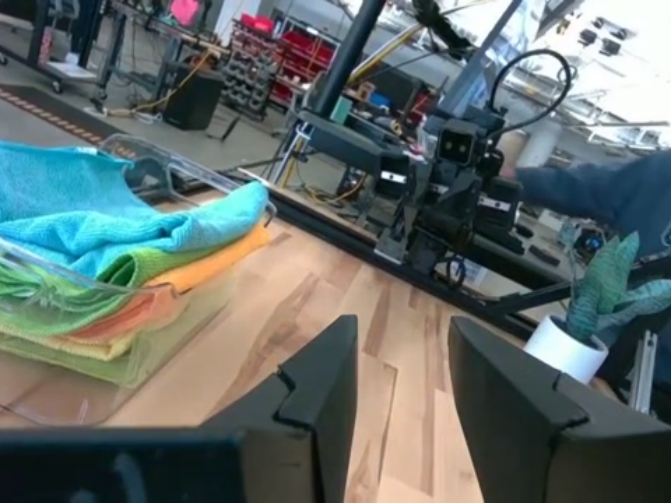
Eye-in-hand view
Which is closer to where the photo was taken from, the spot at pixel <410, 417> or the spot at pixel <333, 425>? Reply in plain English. When the spot at pixel <410, 417> and the spot at pixel <333, 425> are compared by distance to the camera, the closer is the spot at pixel <333, 425>.
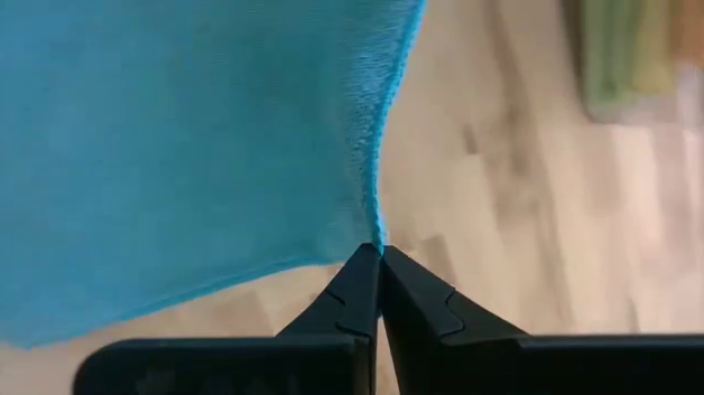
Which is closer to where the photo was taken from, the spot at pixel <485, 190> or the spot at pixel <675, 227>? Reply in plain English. When the spot at pixel <485, 190> and the spot at pixel <675, 227> are compared by distance to the camera, the closer is the spot at pixel <485, 190>.
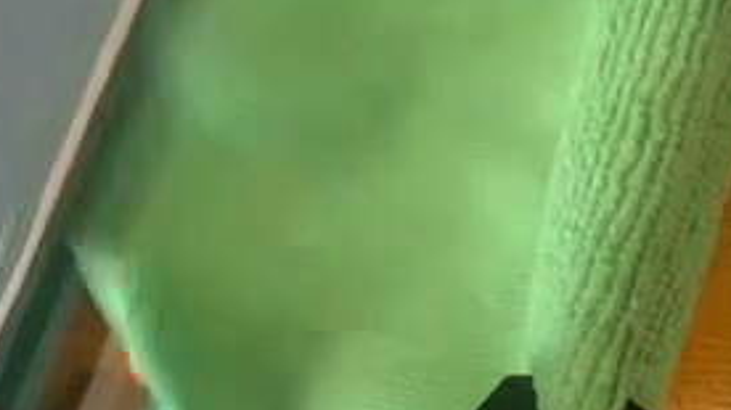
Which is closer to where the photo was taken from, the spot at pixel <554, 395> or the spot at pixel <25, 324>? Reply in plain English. When the spot at pixel <554, 395> and the spot at pixel <25, 324> are compared by distance to the camera, the closer is the spot at pixel <554, 395>.
